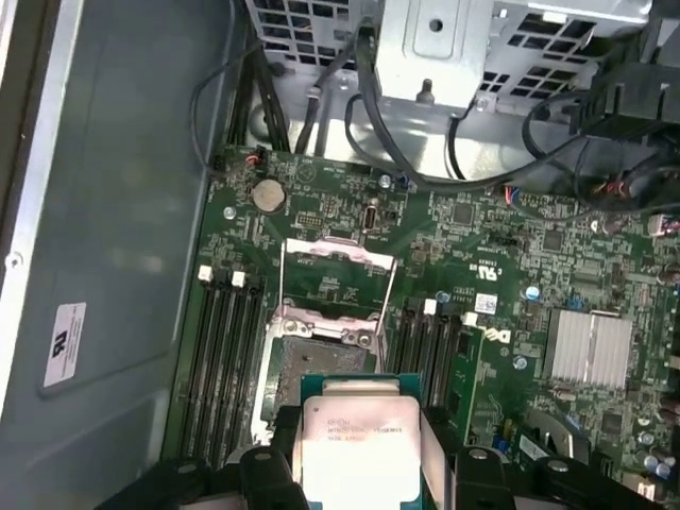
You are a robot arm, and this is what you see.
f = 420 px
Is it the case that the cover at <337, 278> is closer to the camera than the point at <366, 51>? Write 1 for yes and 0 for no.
0
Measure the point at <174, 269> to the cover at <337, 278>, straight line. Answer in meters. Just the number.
0.098
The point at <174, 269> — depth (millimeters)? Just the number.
247
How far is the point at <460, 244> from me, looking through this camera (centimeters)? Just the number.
26.5
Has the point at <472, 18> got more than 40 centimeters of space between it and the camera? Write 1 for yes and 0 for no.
0
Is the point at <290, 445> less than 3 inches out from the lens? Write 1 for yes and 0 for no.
0
